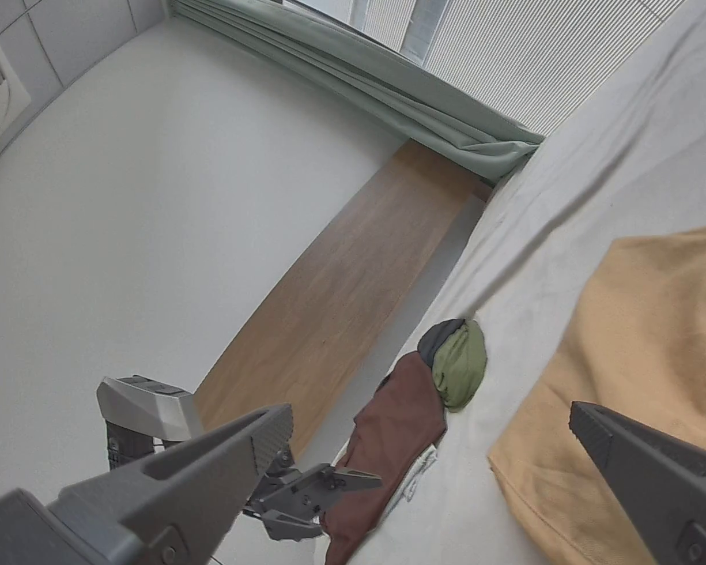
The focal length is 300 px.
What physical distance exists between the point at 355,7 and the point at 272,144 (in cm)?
71.1

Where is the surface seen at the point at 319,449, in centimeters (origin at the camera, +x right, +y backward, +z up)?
(-12.5, -91.1, -53.0)

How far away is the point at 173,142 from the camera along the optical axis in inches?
49.06

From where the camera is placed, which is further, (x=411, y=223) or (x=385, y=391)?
(x=411, y=223)

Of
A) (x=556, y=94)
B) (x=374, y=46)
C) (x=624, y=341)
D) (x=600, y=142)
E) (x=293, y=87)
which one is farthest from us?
(x=293, y=87)

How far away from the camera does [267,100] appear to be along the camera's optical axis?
4.401ft

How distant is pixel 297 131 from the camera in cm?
129.5

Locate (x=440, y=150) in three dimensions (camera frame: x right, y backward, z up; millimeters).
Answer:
(346, -1125, 546)

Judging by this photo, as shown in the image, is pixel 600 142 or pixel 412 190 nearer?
pixel 600 142

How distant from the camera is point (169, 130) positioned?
49.82 inches

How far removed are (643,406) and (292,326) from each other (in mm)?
977

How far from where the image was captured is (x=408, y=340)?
0.963 m

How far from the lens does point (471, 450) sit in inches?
11.94

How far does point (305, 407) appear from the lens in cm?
92.7

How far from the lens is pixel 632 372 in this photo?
0.363ft

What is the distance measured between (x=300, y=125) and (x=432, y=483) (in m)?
1.423

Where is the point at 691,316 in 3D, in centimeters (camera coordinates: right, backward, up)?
(16.4, -8.7, -2.2)

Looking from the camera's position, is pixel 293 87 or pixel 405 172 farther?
pixel 293 87

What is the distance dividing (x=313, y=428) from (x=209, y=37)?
2150 mm

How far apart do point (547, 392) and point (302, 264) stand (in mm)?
961

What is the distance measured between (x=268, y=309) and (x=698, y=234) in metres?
1.054

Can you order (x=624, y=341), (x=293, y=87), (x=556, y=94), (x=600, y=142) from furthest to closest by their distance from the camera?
(x=293, y=87), (x=556, y=94), (x=600, y=142), (x=624, y=341)

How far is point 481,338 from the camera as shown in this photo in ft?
1.487
